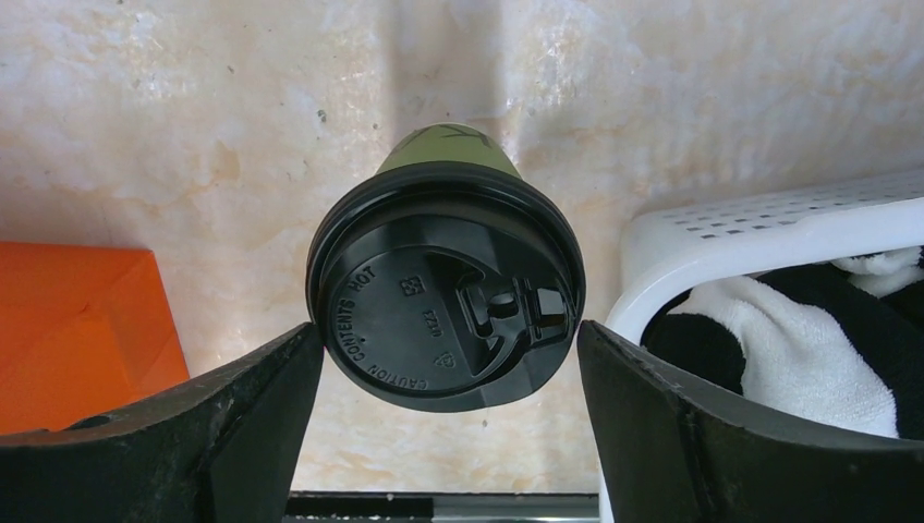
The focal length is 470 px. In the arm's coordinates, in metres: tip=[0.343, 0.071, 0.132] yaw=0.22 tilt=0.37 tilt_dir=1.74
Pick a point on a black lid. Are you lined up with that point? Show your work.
Black lid: at (447, 271)
Going straight down, the gripper lands at: (449, 329)
Gap right in the picture ≈ -0.001 m
Gap up in the picture ≈ 0.025 m
Picture right, in the arm's axes = (cos(yaw), sin(yaw)) = (cos(0.22), sin(0.22)) = (0.976, 0.218)
Picture up, in the arm's axes = (-sin(yaw), cos(yaw)) = (-0.218, 0.976)
Move = gap right · picture right + gap up · picture up = -0.001 · (0.976, 0.218) + 0.025 · (-0.218, 0.976) = (-0.006, 0.024) m
Goal = tip + move = (0.343, 0.071) + (-0.006, 0.024) = (0.337, 0.095) m
Distance to move = √((-0.006)² + 0.024²) = 0.025 m
Lined up (within 0.02 m)? 0.025 ≥ 0.02, so no
